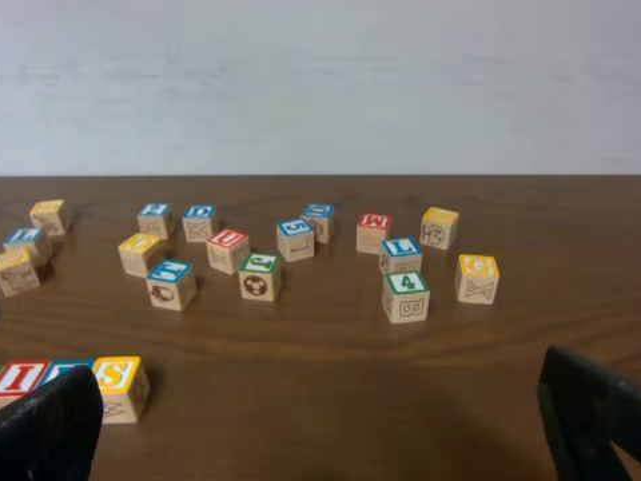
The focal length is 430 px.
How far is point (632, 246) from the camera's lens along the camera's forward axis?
45.4 cm

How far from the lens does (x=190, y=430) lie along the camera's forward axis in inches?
10.80

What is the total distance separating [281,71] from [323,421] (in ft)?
1.43

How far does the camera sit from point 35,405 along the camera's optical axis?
74 mm

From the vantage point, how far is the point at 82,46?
54.2 centimetres

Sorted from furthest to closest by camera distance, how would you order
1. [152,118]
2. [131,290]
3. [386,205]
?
[152,118], [386,205], [131,290]

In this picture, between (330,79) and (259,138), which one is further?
(259,138)

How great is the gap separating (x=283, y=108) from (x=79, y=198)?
11.80 inches

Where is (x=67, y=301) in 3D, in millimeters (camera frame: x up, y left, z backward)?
(-55, 230, -385)

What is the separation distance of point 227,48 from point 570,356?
552mm

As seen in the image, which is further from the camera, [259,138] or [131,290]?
[259,138]

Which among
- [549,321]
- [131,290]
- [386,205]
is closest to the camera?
[549,321]

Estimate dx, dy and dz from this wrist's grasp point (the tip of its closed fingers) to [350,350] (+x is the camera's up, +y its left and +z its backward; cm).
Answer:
(-5.0, -2.6, -23.8)

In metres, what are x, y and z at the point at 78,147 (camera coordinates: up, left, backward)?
(0.135, 0.351, -0.613)

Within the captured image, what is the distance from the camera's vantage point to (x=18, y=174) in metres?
0.64

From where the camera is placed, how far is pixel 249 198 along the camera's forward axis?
1.839 ft

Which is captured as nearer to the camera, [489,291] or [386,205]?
[489,291]

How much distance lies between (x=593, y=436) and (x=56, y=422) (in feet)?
0.32

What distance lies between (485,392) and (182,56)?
511mm

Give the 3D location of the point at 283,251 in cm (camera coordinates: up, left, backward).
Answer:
(-1.1, 3.7, -43.6)

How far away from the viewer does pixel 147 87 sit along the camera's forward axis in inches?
22.35

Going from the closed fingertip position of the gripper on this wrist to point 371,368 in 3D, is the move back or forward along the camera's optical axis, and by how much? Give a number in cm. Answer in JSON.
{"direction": "forward", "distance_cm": 22.3}

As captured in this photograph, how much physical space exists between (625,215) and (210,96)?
53.2cm

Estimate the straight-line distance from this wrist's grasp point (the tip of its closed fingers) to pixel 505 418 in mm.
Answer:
236

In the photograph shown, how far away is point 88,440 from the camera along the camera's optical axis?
3.41 inches

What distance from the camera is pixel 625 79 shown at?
0.55 m

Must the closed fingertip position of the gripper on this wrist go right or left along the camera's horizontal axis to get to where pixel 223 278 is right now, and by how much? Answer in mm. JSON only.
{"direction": "left", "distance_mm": 90}
